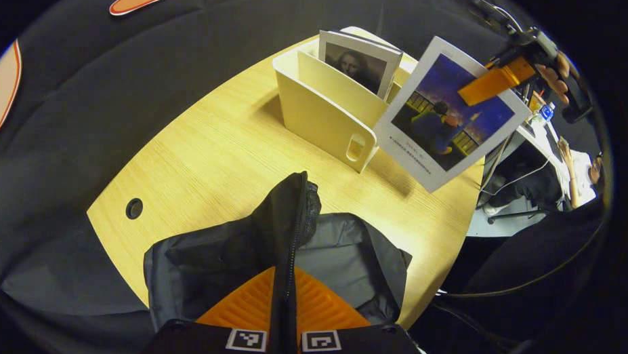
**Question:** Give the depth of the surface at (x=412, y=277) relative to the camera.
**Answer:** The surface at (x=412, y=277) appears at a camera distance of 37.5 centimeters.

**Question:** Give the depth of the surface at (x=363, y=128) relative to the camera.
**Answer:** The surface at (x=363, y=128) appears at a camera distance of 35.4 centimeters.

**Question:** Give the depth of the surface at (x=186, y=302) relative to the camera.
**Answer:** The surface at (x=186, y=302) appears at a camera distance of 26.5 centimeters.

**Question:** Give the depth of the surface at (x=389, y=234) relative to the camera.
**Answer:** The surface at (x=389, y=234) appears at a camera distance of 41.5 centimeters.

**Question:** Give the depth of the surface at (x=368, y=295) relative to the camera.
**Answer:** The surface at (x=368, y=295) appears at a camera distance of 34.5 centimeters.

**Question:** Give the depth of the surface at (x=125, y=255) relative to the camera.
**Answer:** The surface at (x=125, y=255) appears at a camera distance of 32.9 centimeters.

